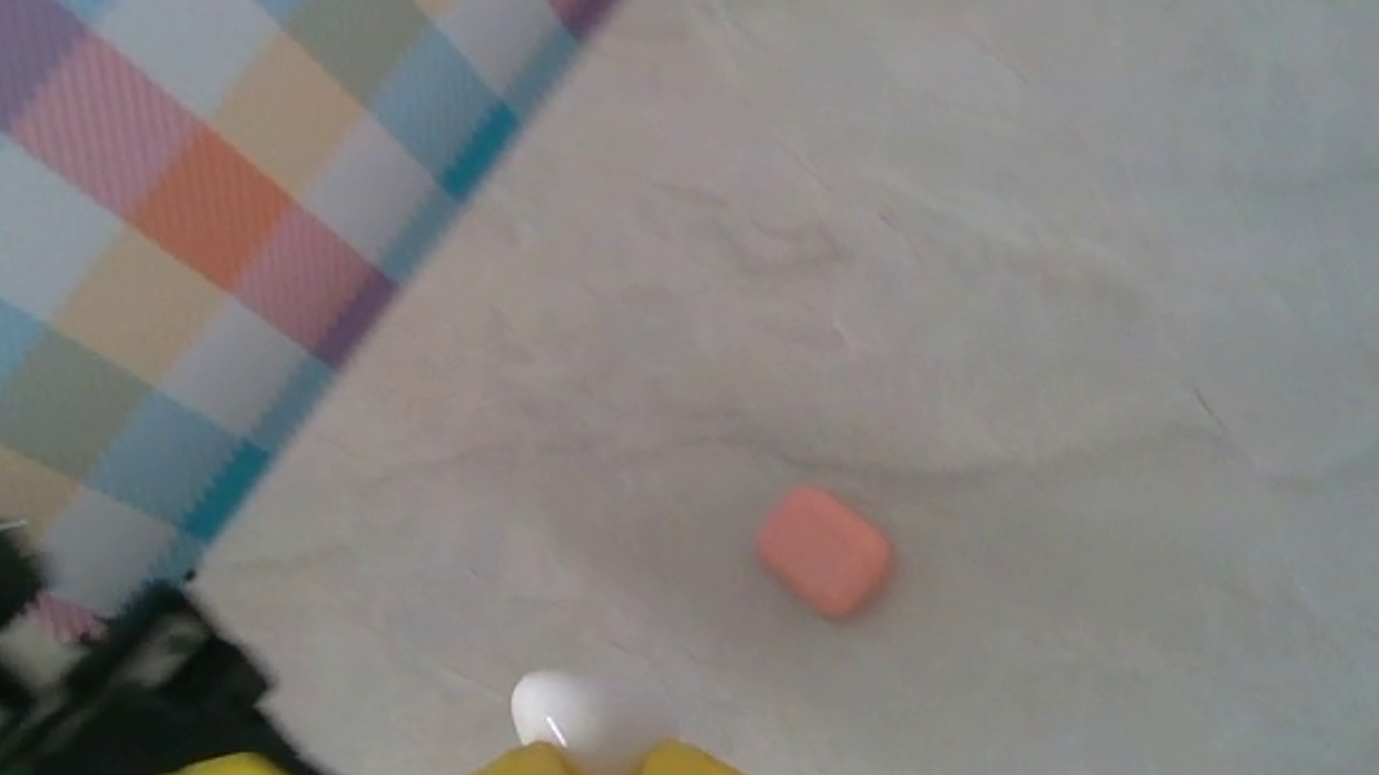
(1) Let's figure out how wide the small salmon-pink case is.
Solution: The small salmon-pink case has a width of 2.3 inches.
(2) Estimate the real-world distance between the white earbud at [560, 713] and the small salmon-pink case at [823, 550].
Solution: In the real scene, the white earbud and the small salmon-pink case are separated by 13.7 inches, point to point.
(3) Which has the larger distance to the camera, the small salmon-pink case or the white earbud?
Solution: Seen from the camera, of the small salmon-pink case and the white earbud the further one is the small salmon-pink case.
